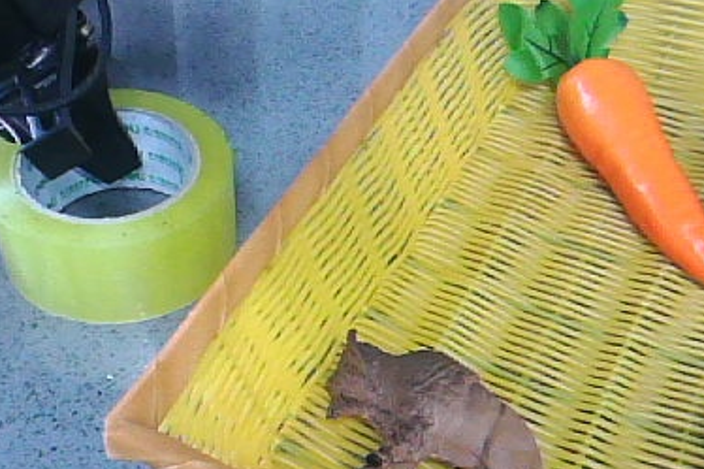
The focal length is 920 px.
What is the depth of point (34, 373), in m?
0.393
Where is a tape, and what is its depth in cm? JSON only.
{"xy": [136, 266], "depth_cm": 39.4}
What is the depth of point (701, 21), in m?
0.491
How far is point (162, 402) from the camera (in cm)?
29.2
